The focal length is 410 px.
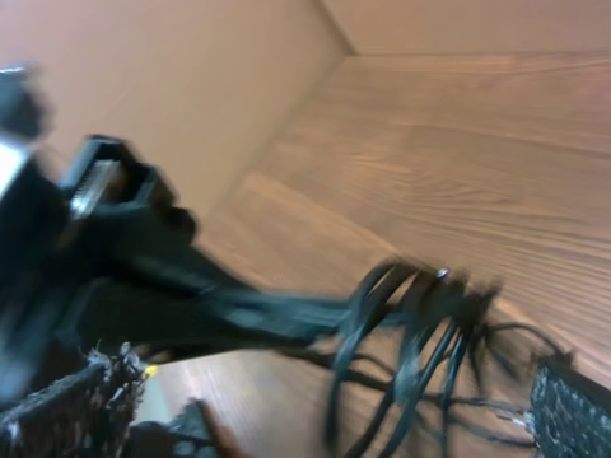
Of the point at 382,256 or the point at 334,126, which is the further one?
the point at 334,126

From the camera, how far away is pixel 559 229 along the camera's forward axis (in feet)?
1.423

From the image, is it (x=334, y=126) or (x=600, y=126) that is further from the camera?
(x=334, y=126)

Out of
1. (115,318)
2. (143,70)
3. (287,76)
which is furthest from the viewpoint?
(287,76)

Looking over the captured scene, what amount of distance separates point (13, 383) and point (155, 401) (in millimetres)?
681

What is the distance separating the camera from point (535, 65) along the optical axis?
1.956ft

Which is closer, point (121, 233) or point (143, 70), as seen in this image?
point (121, 233)

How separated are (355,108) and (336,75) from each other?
0.653ft

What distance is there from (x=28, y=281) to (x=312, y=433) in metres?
0.437

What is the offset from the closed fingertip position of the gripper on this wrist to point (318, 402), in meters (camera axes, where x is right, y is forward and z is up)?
(0.010, 0.421, -0.182)

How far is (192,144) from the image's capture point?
3.126 ft

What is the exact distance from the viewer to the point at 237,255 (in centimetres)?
83.9

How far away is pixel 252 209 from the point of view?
902 millimetres

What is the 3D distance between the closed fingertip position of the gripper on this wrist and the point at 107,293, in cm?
8.3

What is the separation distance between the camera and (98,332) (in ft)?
0.437

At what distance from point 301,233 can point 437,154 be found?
0.270 m

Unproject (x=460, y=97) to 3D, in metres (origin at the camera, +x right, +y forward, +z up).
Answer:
(0.257, 0.665, 0.219)

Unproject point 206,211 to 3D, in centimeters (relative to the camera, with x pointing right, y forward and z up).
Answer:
(-23.4, 101.5, 4.2)

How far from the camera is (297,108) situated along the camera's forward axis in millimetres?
1040

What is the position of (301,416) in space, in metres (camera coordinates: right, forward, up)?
(-0.005, 0.522, -0.236)

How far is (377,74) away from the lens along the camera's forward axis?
0.885m

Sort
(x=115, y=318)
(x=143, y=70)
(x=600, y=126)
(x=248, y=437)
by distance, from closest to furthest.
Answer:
1. (x=115, y=318)
2. (x=600, y=126)
3. (x=248, y=437)
4. (x=143, y=70)

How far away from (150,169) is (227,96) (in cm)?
82.7

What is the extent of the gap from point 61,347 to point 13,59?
83.4 centimetres

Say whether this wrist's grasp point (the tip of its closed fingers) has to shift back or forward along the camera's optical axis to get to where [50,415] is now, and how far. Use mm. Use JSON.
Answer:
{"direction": "back", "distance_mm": 23}

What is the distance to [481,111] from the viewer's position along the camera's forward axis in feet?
2.020

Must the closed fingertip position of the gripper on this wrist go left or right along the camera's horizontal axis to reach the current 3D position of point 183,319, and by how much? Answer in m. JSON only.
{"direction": "left", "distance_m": 0.048}
